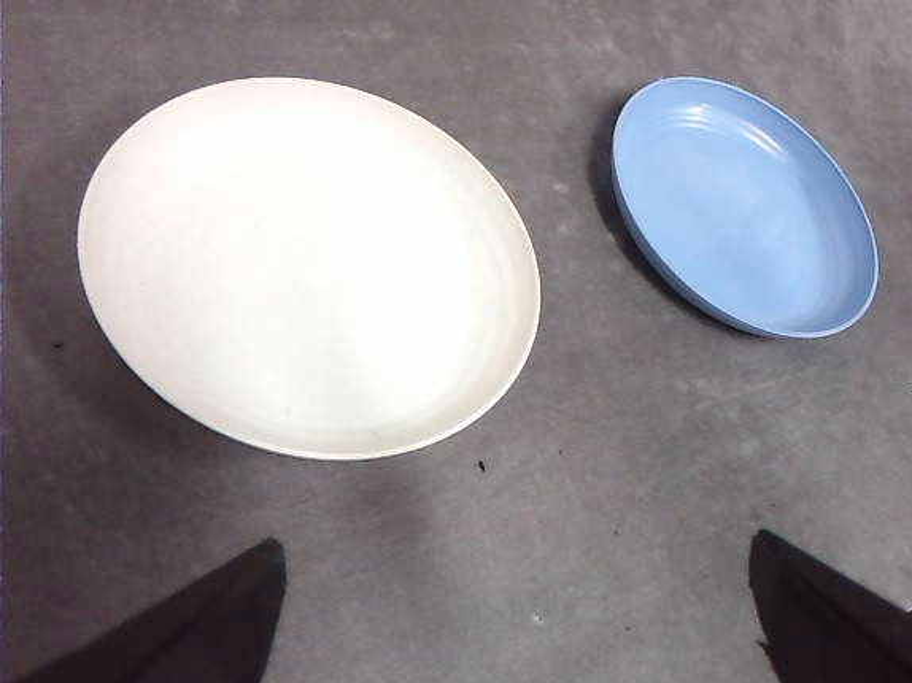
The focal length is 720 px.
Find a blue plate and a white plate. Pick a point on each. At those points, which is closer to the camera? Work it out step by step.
Blue plate: at (745, 205), depth ≈ 49.1 cm
White plate: at (310, 264), depth ≈ 34.6 cm
Comparison: 34.6 < 49.1
Answer: white plate
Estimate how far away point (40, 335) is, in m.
0.288
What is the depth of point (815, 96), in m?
0.598
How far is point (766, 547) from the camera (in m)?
0.114
